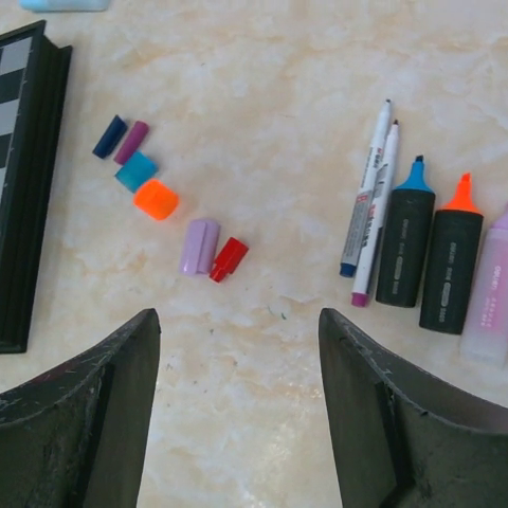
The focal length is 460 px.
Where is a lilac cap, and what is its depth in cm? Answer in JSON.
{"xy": [203, 232], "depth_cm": 33.4}
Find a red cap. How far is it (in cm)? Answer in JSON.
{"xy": [234, 249], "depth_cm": 32.6}
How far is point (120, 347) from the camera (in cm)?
10.7
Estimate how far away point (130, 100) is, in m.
0.42
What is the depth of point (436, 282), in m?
0.27
